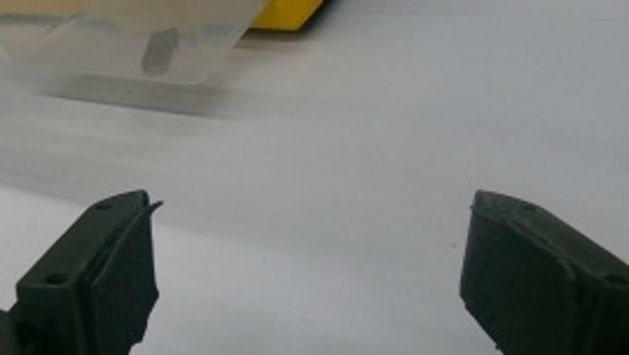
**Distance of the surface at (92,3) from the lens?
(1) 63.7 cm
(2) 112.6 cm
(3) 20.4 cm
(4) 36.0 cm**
3

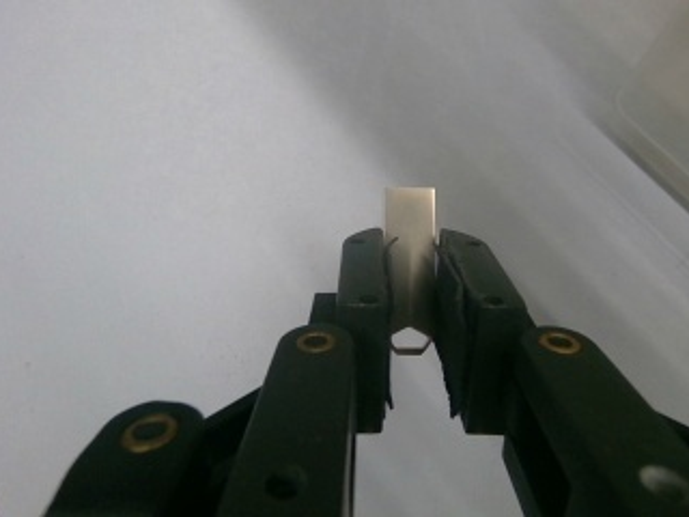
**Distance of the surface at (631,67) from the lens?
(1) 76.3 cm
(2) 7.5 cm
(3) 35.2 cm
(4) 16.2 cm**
4

